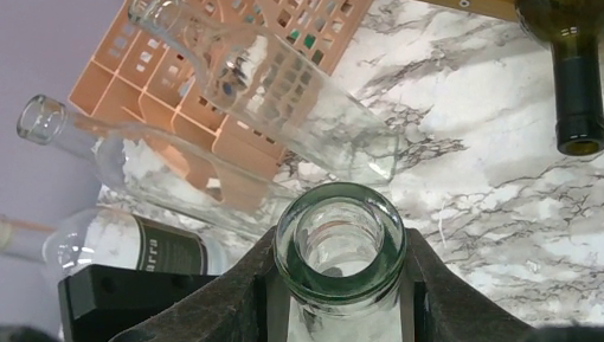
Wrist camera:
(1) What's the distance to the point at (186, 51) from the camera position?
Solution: 13 inches.
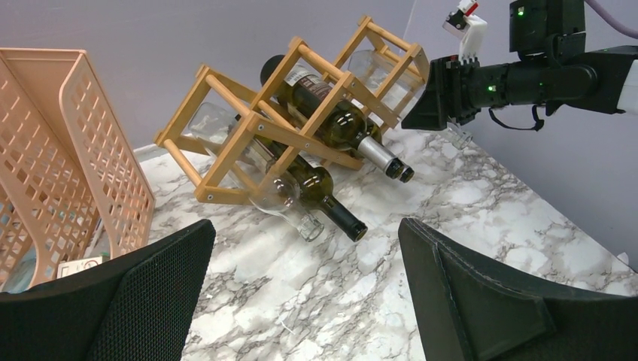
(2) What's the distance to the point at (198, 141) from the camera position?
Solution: 19 inches.
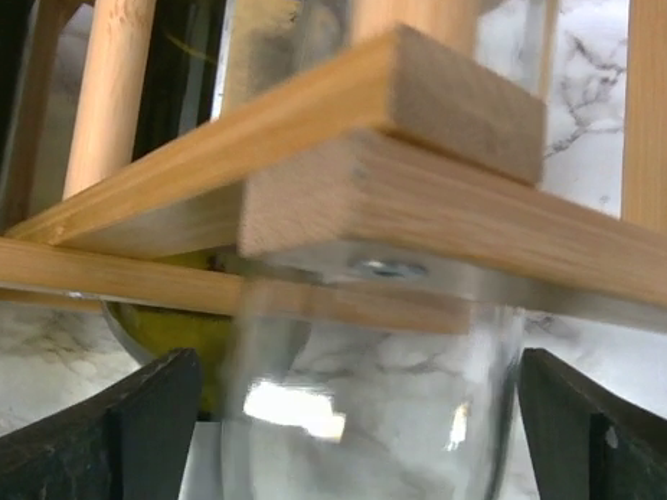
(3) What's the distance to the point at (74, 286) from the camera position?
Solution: 5 inches.
